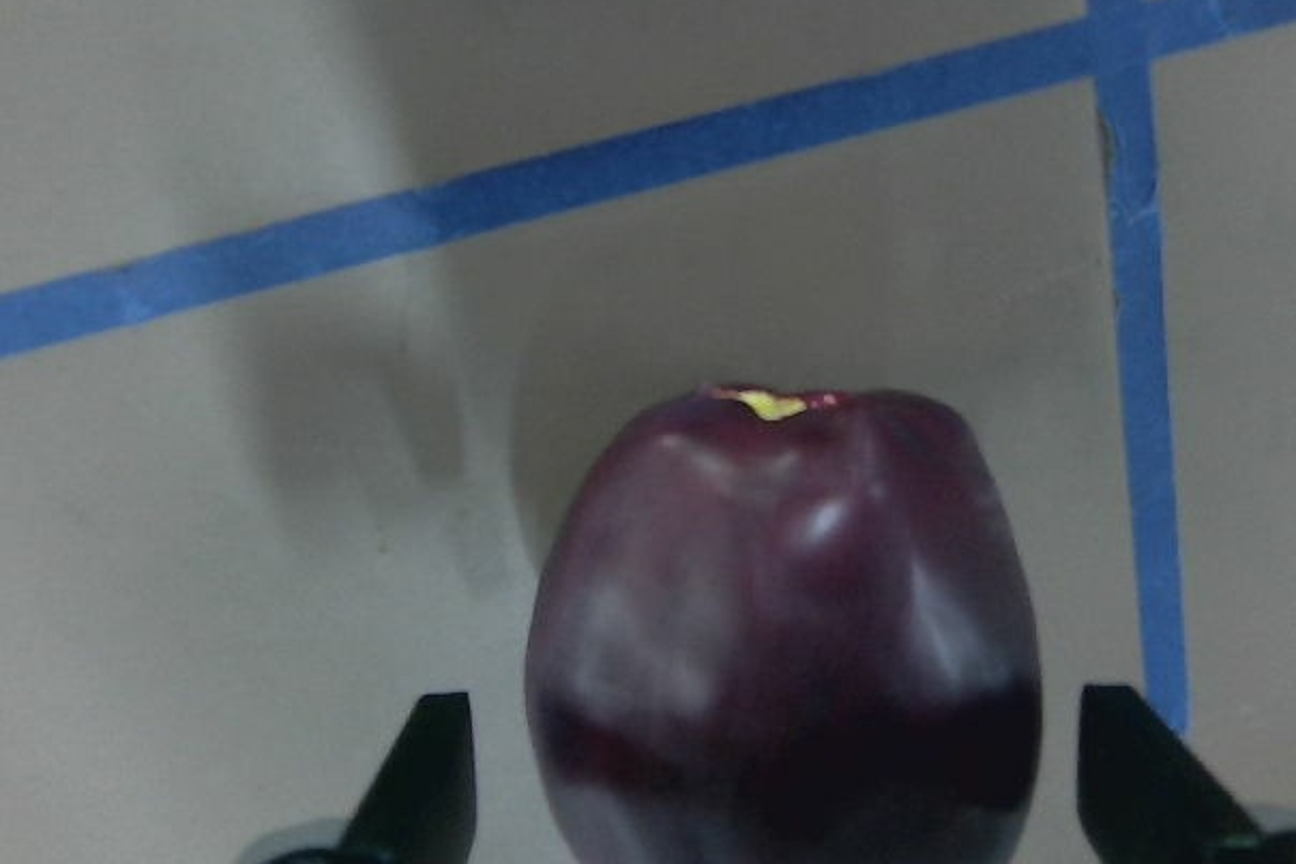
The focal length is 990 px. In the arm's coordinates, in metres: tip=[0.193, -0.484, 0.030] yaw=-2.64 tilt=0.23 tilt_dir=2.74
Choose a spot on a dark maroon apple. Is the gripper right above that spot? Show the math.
Dark maroon apple: at (784, 609)
Where the gripper would land: (769, 709)
Offset right in the picture ≈ -0.001 m
Offset up in the picture ≈ 0.027 m
Picture right, in the arm's axes = (cos(yaw), sin(yaw)) = (cos(-2.64), sin(-2.64)) = (-0.877, -0.481)
Picture up, in the arm's axes = (-sin(yaw), cos(yaw)) = (0.481, -0.877)
Move = offset right · picture right + offset up · picture up = -0.001 · (-0.877, -0.481) + 0.027 · (0.481, -0.877) = (0.014, -0.023) m
New position = tip + move = (0.193, -0.484) + (0.014, -0.023) = (0.207, -0.507) m
Distance to move = √(0.014² + (-0.023)²) = 0.027 m
Lined up (within 0.02 m)? 0.027 ≥ 0.02, so no
